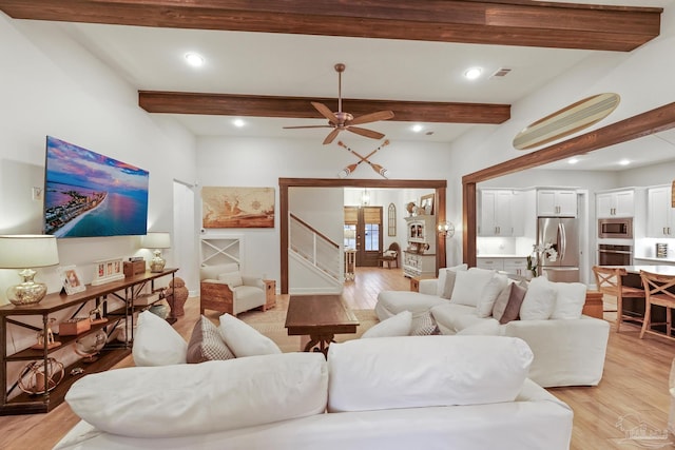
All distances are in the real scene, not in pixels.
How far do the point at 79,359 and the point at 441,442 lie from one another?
146 inches

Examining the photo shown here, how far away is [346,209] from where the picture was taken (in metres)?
12.6

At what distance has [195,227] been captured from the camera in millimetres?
6781

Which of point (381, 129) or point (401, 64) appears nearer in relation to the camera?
point (401, 64)

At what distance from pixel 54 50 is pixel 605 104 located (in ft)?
17.6

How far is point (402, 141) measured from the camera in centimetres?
714

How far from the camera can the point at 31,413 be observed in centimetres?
254

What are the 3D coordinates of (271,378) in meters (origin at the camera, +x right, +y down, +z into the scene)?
(-0.25, 0.58, 1.29)

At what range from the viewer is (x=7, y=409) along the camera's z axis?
252 cm

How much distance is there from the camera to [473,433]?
4.31ft

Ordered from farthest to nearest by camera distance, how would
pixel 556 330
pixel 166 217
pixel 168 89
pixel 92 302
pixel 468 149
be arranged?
pixel 468 149 → pixel 166 217 → pixel 168 89 → pixel 92 302 → pixel 556 330

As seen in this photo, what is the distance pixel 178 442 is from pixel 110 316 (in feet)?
10.6

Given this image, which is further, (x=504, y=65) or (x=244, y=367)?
(x=504, y=65)

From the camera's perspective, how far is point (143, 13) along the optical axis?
8.73 feet

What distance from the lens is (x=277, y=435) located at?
1259 mm

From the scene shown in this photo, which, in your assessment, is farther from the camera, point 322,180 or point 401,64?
point 322,180

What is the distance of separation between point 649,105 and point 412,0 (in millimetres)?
2324

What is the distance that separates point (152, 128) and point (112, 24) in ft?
7.30

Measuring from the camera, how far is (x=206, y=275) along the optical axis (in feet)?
18.2

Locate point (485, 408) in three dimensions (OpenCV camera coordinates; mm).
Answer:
(597, 739, 1381)

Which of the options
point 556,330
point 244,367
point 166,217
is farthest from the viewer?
point 166,217

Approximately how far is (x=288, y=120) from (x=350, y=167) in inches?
60.3

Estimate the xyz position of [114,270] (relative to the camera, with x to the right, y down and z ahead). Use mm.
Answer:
(-2530, 514, 3889)
